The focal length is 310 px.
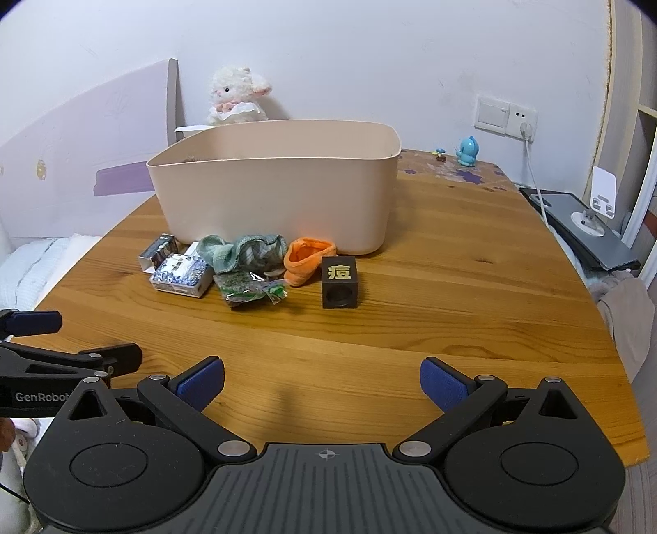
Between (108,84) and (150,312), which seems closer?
(150,312)

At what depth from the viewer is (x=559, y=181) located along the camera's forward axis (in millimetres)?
656

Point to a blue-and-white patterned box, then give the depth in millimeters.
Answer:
[182,274], 299 millimeters

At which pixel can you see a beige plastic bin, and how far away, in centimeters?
(279, 193), 29.2 centimeters

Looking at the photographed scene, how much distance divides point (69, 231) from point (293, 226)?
1.23m

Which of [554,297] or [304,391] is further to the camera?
[554,297]

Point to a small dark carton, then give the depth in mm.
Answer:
(157,251), 332 mm

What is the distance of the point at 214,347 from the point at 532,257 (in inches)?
16.09

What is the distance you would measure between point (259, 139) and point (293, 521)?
0.51 metres

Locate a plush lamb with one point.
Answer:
(237,97)

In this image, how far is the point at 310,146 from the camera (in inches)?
17.63

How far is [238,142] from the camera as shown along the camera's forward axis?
0.45 meters

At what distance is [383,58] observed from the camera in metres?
0.57

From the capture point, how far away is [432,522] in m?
0.04

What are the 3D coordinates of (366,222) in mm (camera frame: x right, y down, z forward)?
(40, -67, 311)

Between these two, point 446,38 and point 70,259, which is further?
point 70,259

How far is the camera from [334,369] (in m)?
0.24

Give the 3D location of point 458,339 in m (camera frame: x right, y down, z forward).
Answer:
(0.119, 0.046, 0.259)

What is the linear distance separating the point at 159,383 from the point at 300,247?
245mm

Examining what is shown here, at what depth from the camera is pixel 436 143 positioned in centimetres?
69.1

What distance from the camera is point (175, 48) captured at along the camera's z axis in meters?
0.59

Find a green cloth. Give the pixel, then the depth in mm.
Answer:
(240, 251), 271 mm

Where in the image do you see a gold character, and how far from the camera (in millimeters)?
[339, 273], 280 millimeters
